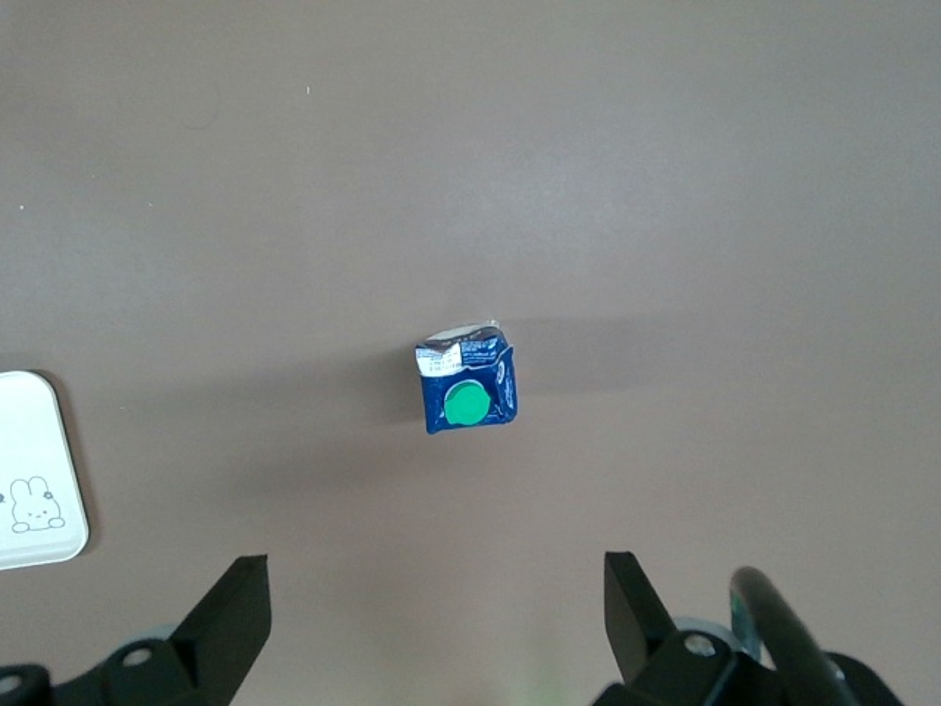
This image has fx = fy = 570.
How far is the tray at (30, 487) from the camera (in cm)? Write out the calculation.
True size ≈ 21.5 cm
Edges: (44, 378), (44, 564)
Size in the image = 564 - 378 = 186 px
Distance from the camera = focal length * true size / size in the image = 570 * 21.5 / 186 = 65.9 cm
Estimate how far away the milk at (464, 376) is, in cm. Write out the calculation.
True size ≈ 7.4 cm
Edges: (422, 382), (514, 369)
Size in the image = sqrt((514 - 422)^2 + (382 - 369)^2) = 93 px
Distance from the camera = focal length * true size / size in the image = 570 * 7.4 / 93 = 45.4 cm
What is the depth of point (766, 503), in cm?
64.0
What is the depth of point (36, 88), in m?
0.572
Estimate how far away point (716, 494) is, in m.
0.638
